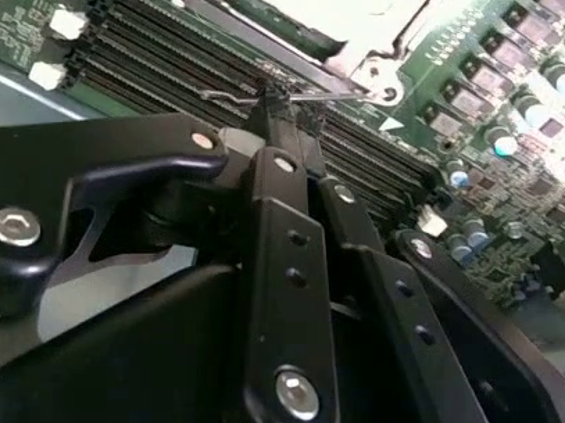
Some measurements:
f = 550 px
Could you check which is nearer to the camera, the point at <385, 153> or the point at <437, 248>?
the point at <437, 248>

